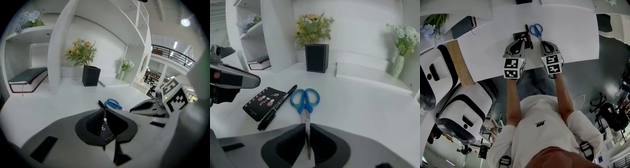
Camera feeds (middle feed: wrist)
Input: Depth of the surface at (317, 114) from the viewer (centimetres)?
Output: about 14 centimetres
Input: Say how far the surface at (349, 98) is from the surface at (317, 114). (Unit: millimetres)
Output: about 95 millimetres
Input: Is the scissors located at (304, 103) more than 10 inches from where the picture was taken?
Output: no
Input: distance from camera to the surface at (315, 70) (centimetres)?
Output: about 32 centimetres
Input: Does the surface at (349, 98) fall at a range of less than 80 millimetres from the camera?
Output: no
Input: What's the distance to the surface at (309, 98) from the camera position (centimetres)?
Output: about 17 centimetres
